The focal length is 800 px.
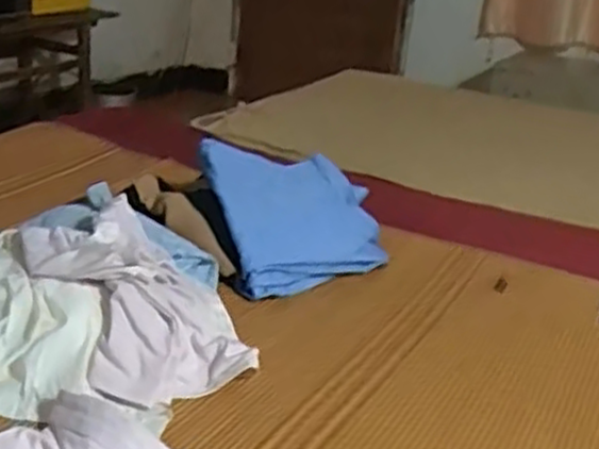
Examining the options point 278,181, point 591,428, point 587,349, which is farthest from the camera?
point 278,181

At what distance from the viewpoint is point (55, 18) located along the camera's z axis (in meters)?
2.427

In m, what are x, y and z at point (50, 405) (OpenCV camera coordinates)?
(-0.230, 0.167, 0.729)

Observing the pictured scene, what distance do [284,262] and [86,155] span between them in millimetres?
528

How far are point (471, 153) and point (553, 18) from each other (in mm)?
1185

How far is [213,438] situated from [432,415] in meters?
0.235

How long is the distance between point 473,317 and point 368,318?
5.36 inches

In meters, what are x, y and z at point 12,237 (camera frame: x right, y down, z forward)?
(-0.337, 0.016, 0.910)

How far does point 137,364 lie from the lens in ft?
2.568

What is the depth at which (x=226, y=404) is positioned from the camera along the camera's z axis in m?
0.800

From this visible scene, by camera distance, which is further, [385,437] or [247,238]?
[247,238]

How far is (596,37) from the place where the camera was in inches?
107.42

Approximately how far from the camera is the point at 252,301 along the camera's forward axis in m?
1.025

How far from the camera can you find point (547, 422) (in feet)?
2.811

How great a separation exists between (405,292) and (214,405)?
37.6 centimetres

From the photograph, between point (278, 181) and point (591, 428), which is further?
point (278, 181)

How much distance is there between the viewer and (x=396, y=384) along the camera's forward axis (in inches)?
34.94

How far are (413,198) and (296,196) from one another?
0.306m

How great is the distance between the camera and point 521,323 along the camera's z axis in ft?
3.416

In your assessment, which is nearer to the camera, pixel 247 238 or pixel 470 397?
pixel 470 397

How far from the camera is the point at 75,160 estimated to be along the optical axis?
137.1 centimetres

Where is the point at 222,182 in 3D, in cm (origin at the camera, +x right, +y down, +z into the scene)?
(-10.8, -5.9, 110.3)

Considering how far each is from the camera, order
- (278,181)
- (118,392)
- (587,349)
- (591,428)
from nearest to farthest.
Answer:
1. (118,392)
2. (591,428)
3. (587,349)
4. (278,181)
